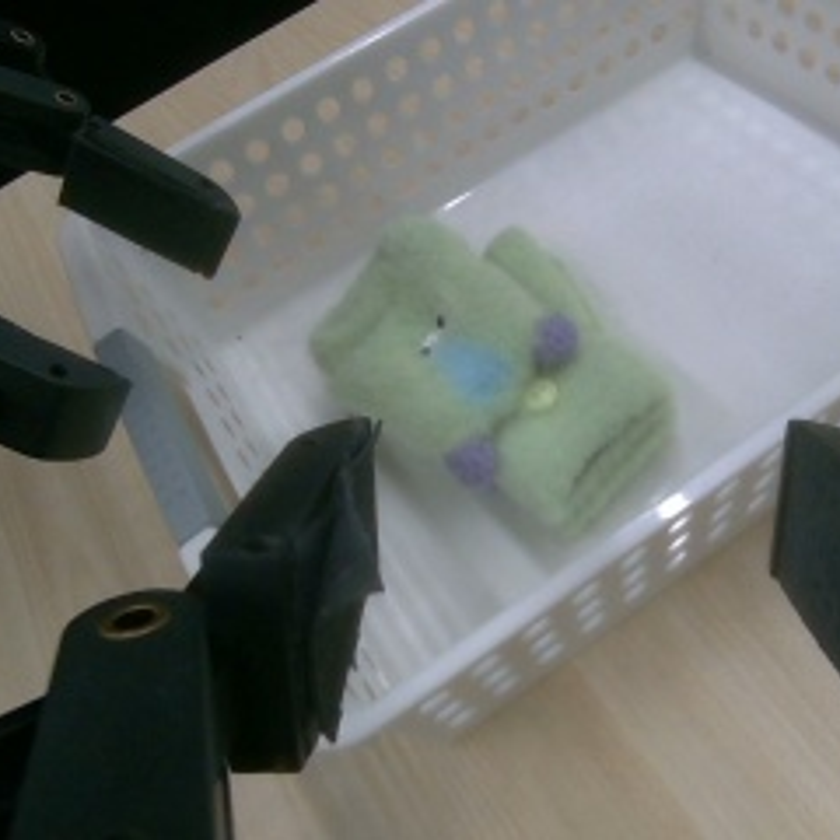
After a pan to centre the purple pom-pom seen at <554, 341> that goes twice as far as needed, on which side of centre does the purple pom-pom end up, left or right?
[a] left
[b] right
a
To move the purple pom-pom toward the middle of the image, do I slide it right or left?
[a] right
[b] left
b
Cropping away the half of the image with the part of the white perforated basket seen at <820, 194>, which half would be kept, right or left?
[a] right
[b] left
b
